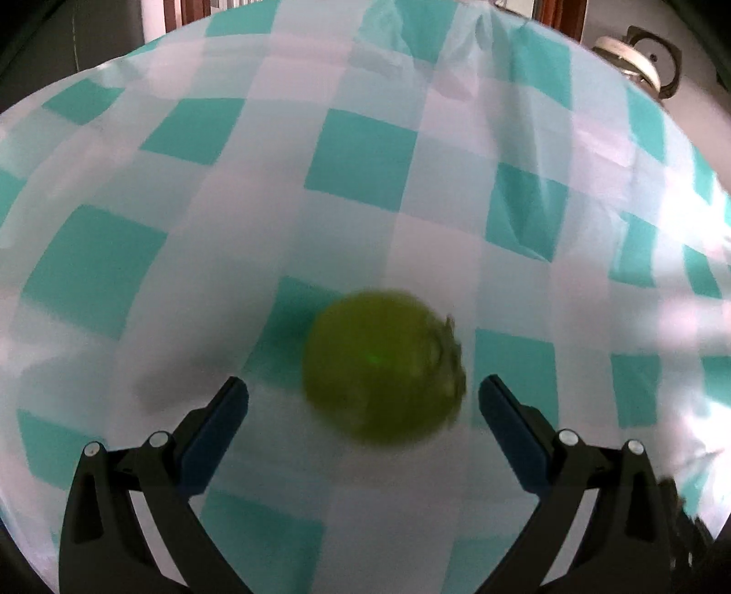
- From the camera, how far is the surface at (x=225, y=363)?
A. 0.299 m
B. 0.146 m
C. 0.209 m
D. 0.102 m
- D
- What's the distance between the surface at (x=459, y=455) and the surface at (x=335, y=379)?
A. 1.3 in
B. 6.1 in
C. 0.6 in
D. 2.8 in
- D
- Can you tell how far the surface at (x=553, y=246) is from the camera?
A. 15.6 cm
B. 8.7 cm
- A
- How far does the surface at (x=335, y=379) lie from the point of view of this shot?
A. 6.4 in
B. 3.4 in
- B
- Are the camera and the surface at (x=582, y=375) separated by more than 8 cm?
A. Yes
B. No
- A
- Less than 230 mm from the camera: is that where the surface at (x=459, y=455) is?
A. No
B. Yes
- B
